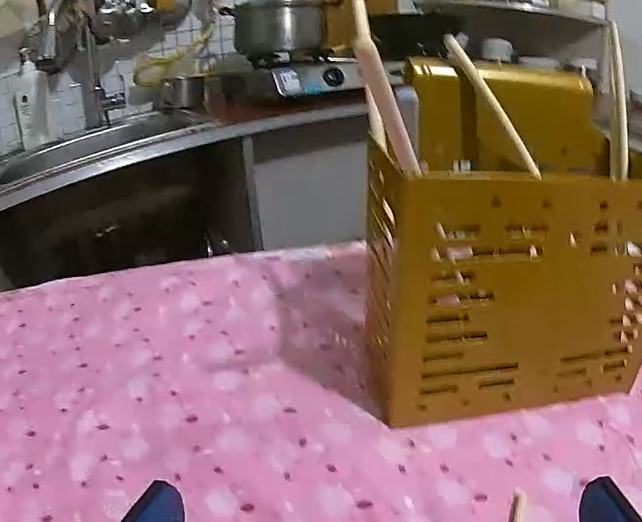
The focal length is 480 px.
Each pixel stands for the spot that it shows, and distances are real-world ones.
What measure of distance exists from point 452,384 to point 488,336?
0.100 feet

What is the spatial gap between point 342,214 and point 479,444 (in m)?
1.040

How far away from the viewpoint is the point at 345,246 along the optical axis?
0.396 m

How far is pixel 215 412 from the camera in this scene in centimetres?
24.1

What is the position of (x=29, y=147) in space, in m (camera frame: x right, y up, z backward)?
(-0.805, 0.346, -1.140)

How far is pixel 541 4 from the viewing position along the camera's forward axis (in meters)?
1.484

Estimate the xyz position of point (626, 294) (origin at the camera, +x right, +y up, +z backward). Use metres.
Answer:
(0.149, -0.011, -0.203)

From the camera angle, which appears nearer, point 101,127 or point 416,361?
point 416,361

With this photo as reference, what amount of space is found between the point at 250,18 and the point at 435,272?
113.4cm

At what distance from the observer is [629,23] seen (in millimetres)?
1409

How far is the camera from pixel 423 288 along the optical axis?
19.2 centimetres

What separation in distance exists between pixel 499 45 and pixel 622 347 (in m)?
1.840

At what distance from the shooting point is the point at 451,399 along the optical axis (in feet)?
0.730

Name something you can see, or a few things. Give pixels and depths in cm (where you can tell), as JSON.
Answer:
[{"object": "pink floral tablecloth", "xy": [106, 384], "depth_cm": 26.4}, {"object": "sink", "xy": [90, 149]}, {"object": "gold slotted utensil holder", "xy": [528, 290], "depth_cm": 19.7}, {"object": "pot", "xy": [278, 24], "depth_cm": 110.6}]

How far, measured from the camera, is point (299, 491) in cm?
19.5

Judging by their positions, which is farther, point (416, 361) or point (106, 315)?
point (106, 315)

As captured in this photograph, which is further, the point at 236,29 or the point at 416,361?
the point at 236,29

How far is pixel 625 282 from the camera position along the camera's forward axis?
0.653ft
